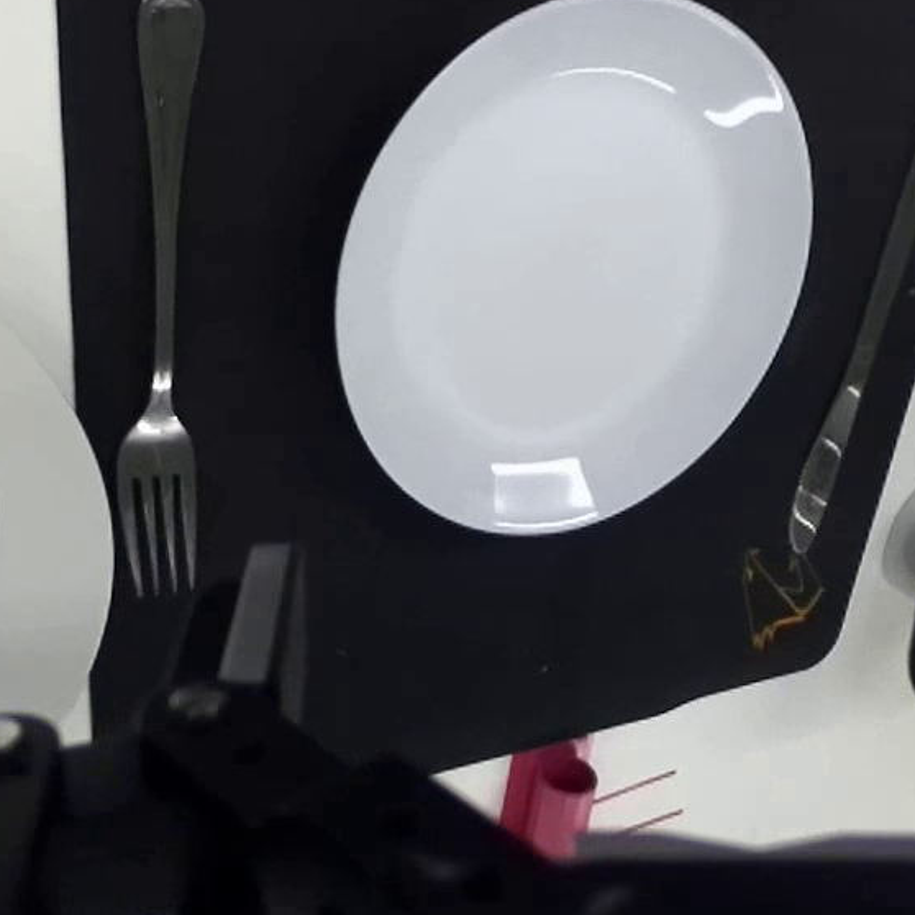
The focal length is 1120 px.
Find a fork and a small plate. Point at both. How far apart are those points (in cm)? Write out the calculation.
Fork: at (164, 269), depth ≈ 33.2 cm
Small plate: at (574, 253), depth ≈ 39.3 cm
Gap across the image ≈ 13.2 cm
Depth gap = 39.3 - 33.2 = 6.1 cm
Distance = sqrt(gap across the image^2 + depth gap^2) = sqrt(13.2^2 + 6.1^2) = 14.5 cm
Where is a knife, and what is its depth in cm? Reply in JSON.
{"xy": [883, 302], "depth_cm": 47.5}
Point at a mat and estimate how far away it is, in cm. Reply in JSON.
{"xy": [261, 186], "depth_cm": 33.9}
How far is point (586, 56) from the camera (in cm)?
35.4
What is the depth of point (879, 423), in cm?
51.0
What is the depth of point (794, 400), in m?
0.479
